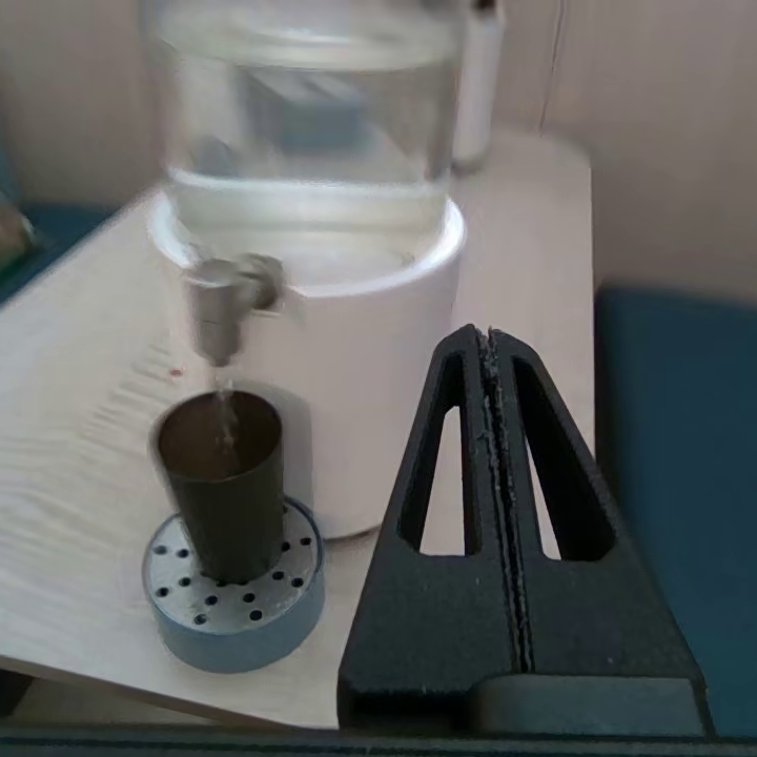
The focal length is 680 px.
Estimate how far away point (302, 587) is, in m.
0.451
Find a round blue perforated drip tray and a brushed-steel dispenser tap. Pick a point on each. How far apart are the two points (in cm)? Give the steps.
Round blue perforated drip tray: pixel (229, 612), depth: about 43.4 cm
Brushed-steel dispenser tap: pixel (224, 300), depth: about 33.9 cm
Offset in the image plane: about 19.1 cm
Depth offset = 43.4 - 33.9 = 9.5 cm
Distance = sqrt(offset in the image plane^2 + depth offset^2) = sqrt(19.1^2 + 9.5^2) = 21.3 cm
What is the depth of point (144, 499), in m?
0.555
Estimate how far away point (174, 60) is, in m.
0.358
